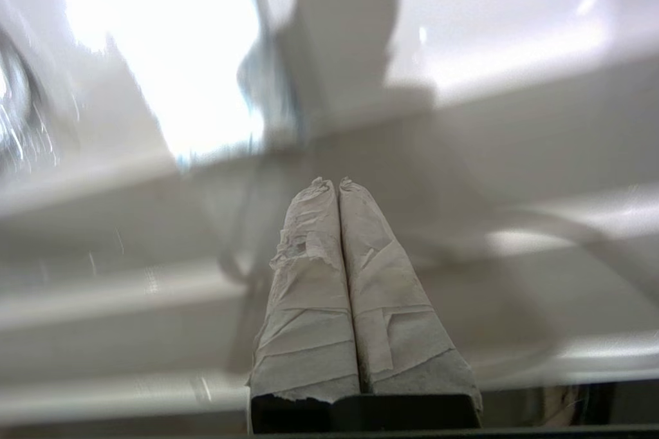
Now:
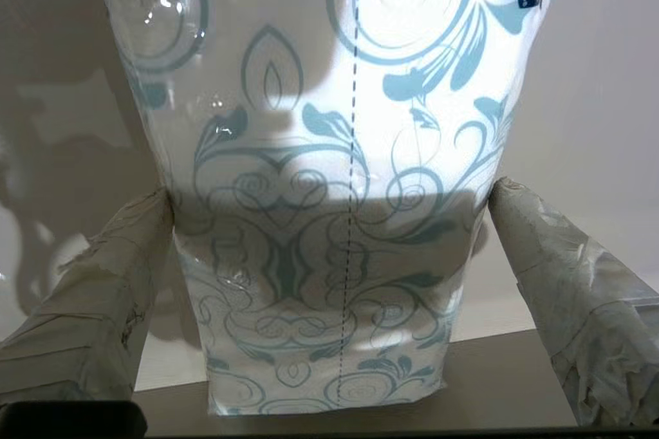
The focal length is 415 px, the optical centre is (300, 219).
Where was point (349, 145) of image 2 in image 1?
out of view
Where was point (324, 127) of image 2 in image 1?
out of view
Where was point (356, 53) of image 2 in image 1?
out of view
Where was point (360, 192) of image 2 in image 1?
out of view
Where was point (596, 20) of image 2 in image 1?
out of view
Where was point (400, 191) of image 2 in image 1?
out of view
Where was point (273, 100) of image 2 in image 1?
out of view
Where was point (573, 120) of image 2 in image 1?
out of view
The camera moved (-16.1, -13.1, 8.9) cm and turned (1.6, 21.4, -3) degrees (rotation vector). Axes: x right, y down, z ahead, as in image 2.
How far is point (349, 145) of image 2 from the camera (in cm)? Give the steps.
Match in image 1: out of view, so can't triangulate
Estimated depth ≈ 8.8 cm
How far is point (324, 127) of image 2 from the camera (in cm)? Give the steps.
Match in image 1: out of view, so can't triangulate
Estimated depth ≈ 8.5 cm
